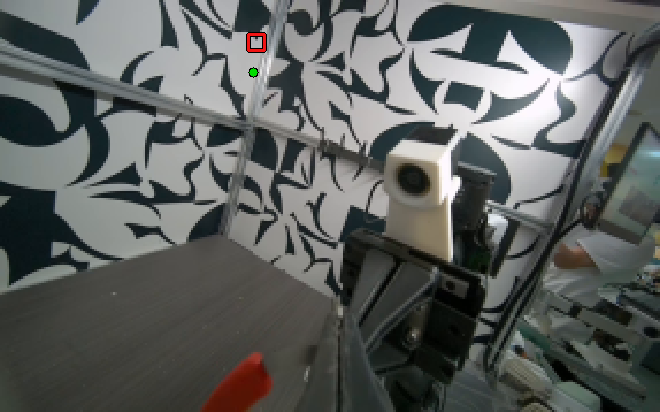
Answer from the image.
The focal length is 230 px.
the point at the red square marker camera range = 80.3 cm.
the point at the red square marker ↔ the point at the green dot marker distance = 9.2 cm.
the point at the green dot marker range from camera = 84.2 cm.
